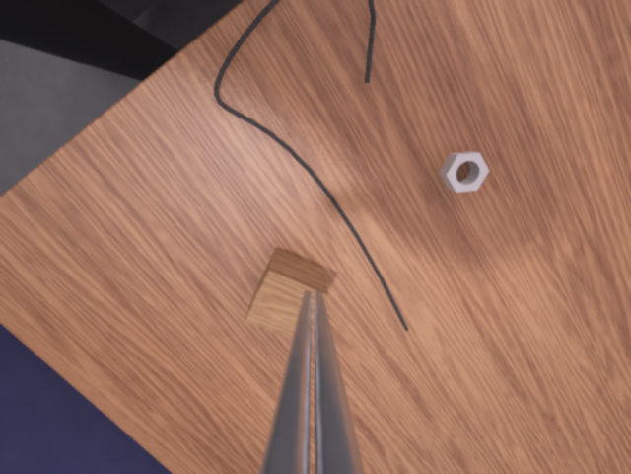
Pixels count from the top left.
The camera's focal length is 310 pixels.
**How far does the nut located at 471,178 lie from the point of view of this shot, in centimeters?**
28.1 cm

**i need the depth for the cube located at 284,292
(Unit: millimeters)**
263 mm

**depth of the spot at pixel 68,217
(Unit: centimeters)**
29.5 cm

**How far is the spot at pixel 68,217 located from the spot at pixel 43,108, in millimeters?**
774 mm

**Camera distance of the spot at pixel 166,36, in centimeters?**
77.0 cm

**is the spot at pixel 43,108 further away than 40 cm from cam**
yes

